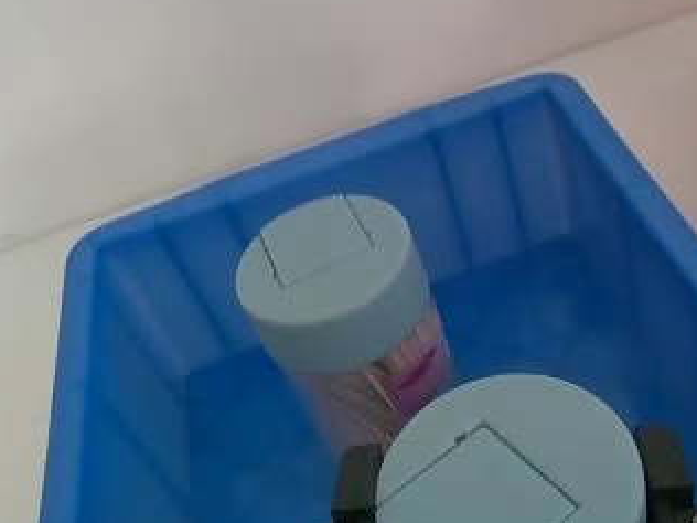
Operator: Tell me the distance from the viewpoint to the spot at pixel (305, 111).
Options: 0.642 m | 0.409 m
Robot: 0.409 m
Operator: I need to know: is the spot at pixel (206, 237) over 0.16 m from the camera?
Options: No | Yes
Robot: Yes
Operator: depth from camera for the spot at pixel (362, 396)
Options: 0.225 m | 0.048 m | 0.104 m | 0.488 m
Robot: 0.225 m
Operator: Give the 3D distance separating the spot at pixel (206, 237) and the spot at pixel (362, 396).
Options: 0.044 m | 0.092 m | 0.396 m | 0.191 m
Robot: 0.092 m
Operator: Which is nearer to the camera, would you say: the spot at pixel (232, 47) or the spot at pixel (76, 287)?
Options: the spot at pixel (76, 287) | the spot at pixel (232, 47)
Robot: the spot at pixel (76, 287)
Operator: depth from camera for the spot at pixel (334, 20)
Options: 0.254 m | 0.383 m
Robot: 0.383 m
Operator: Distance of the spot at pixel (124, 321) from the lens?
Options: 0.285 m | 0.111 m | 0.177 m
Robot: 0.285 m
